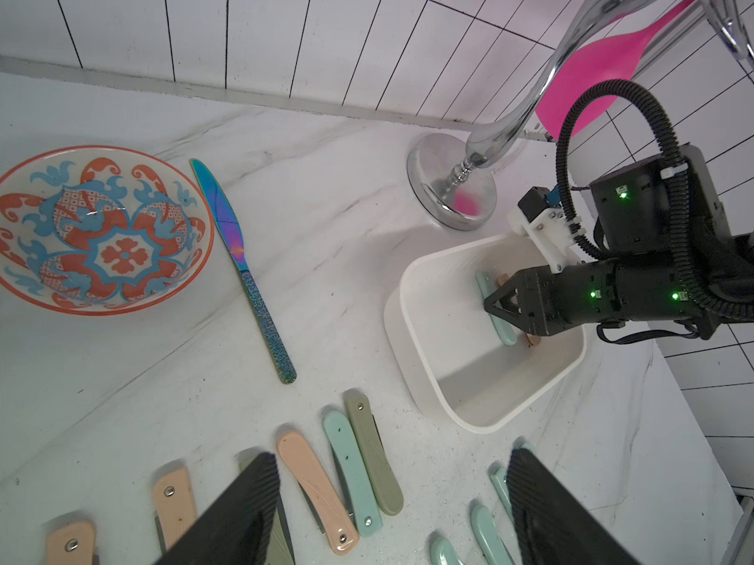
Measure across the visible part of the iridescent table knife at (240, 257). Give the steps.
True span ≈ 22.0 cm
Edge pixels: (202, 163), (292, 382)
Span in the image = √((292 − 202)² + (382 − 163)²) = 237 px
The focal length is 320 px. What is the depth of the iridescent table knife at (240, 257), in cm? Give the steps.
Distance from the camera = focal length × true span / span in the image = 320 × 22.0 / 237 = 29.7 cm
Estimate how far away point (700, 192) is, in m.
0.217
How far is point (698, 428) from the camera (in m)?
0.551
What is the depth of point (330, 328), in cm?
31.7
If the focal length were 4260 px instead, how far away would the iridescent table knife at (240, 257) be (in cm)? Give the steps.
Distance from the camera = focal length × true span / span in the image = 4260 × 22.0 / 237 = 395.4 cm
